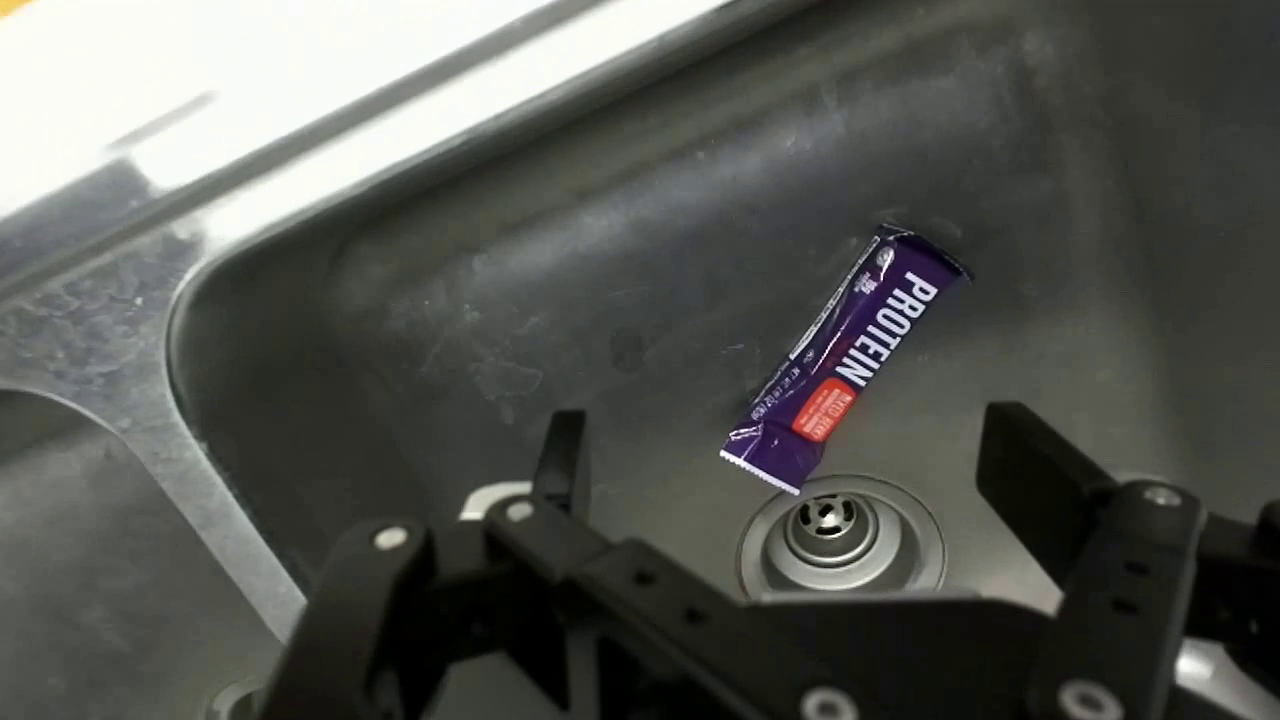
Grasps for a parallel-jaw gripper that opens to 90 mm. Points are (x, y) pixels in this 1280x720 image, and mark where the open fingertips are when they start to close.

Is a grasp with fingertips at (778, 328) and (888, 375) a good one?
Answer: Yes

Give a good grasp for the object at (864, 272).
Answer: [[786, 329], [877, 383]]

